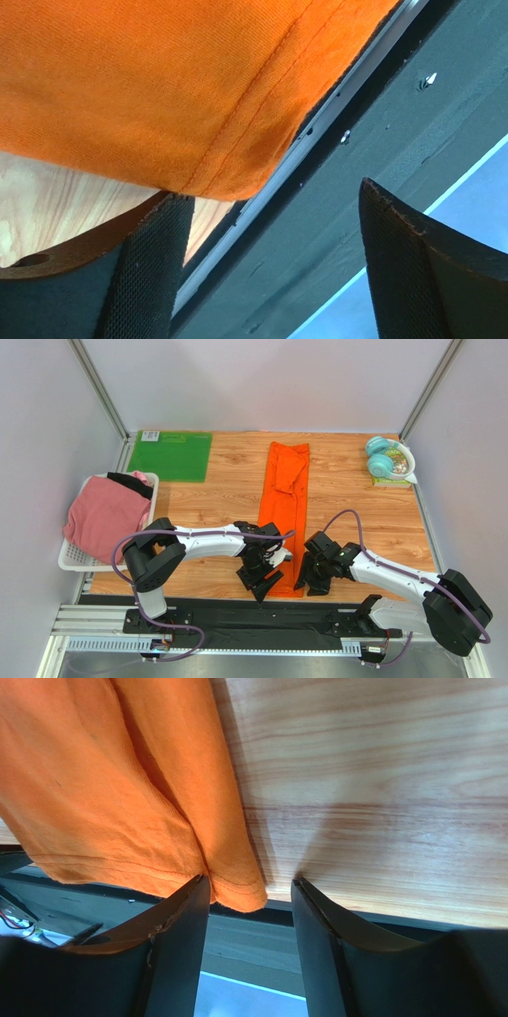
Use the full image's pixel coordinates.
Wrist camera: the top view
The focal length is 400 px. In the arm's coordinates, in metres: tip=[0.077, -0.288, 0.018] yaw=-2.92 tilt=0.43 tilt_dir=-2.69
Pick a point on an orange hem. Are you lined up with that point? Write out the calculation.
Orange hem: pixel (256, 104)
Going straight down, the gripper lands at: (261, 161)
Gap right in the picture ~ -0.007 m
Gap up in the picture ~ 0.044 m
Picture right, in the arm's axes = (cos(yaw), sin(yaw)) = (cos(-2.92), sin(-2.92)) = (-0.976, -0.220)
Picture up, in the arm's axes = (-sin(yaw), cos(yaw)) = (0.220, -0.976)
Move = gap right * picture right + gap up * picture up = -0.007 * (-0.976, -0.220) + 0.044 * (0.220, -0.976) = (0.017, -0.041) m
Target = tip + move = (0.077, -0.288) + (0.017, -0.041) = (0.094, -0.329) m
Length of the move = sqrt(0.017**2 + (-0.041)**2) = 0.044 m
Lined up (within 0.02 m)? 0.044 >= 0.02, so no
